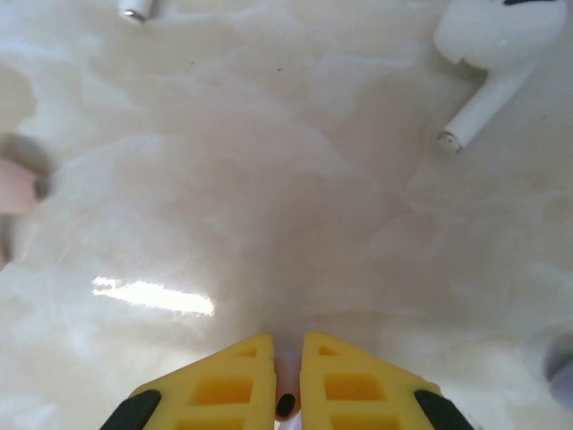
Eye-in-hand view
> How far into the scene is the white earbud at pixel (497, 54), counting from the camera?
Close to 7.1 cm.
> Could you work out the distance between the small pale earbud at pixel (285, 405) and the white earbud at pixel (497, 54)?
Roughly 9.4 cm in a straight line.
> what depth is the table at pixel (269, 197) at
About 9.0 cm from the camera.
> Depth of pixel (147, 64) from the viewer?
Around 8.4 cm.
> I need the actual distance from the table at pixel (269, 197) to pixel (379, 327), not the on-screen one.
4.7 cm or so.
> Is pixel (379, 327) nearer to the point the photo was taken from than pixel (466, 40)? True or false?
false
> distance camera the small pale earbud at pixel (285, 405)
9.0 cm from the camera.
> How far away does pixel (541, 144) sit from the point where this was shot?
Maybe 8.4 cm.
